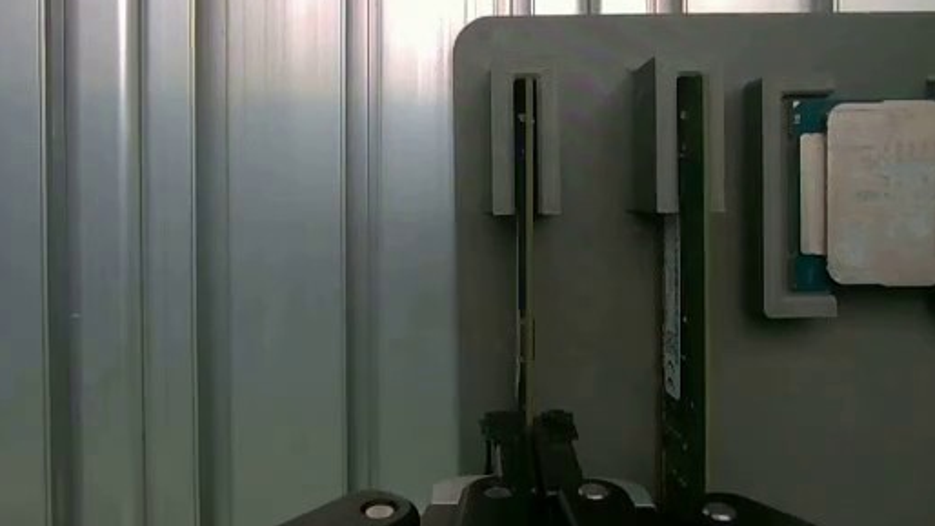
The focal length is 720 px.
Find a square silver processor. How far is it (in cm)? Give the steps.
Position in the image: (910, 166)
Edge pixels: (914, 101), (914, 284)
Size in pixels = 284 - 101 = 183 px
Real size ≈ 4.3 cm
Distance = focal length * real size / size in pixels = 720 * 4.3 / 183 = 16.9 cm
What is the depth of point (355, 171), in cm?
18.9
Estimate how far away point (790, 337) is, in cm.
17.9
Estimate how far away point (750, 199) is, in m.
0.18
